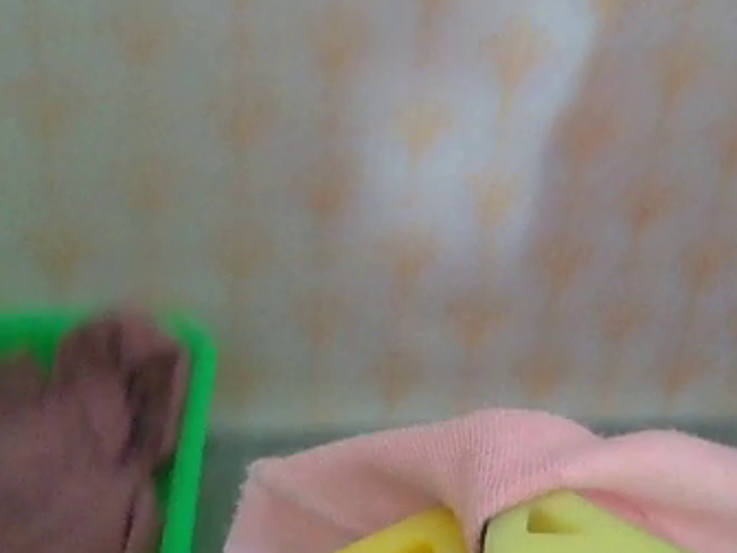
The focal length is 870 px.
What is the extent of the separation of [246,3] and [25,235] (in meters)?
0.26

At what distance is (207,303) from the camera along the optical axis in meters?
0.76

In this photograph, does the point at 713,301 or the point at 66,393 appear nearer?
the point at 66,393

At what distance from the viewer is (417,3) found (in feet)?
2.11

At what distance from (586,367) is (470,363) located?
117 millimetres

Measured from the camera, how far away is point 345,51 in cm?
66.0

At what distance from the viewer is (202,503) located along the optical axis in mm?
714

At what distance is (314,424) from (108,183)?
0.28 metres

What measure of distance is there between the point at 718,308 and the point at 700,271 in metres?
0.05

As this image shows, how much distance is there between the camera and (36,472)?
681 millimetres

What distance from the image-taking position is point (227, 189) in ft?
2.33

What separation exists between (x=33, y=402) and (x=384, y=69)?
0.39 meters

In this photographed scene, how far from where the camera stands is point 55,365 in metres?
0.75

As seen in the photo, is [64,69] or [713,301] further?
[713,301]

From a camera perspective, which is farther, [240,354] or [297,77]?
[240,354]

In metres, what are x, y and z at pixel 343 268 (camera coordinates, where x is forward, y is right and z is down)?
(0.756, -0.020, -0.008)

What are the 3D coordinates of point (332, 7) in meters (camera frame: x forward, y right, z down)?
(0.641, -0.027, -0.202)

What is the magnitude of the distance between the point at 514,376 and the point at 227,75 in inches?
15.27

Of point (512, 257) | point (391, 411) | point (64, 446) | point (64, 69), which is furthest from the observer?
point (391, 411)

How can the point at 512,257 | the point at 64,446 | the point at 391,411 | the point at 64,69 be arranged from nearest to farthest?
the point at 64,69 → the point at 64,446 → the point at 512,257 → the point at 391,411

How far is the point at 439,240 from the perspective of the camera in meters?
0.75

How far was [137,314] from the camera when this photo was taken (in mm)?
742

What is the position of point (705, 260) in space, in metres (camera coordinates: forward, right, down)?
(0.781, 0.316, -0.015)
